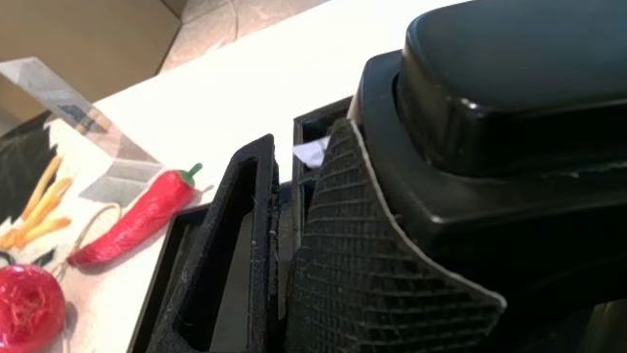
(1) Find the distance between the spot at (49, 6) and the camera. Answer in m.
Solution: 2.50 meters.
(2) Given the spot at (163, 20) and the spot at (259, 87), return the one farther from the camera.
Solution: The spot at (163, 20).
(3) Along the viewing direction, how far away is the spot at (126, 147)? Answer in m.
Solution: 0.59 meters.
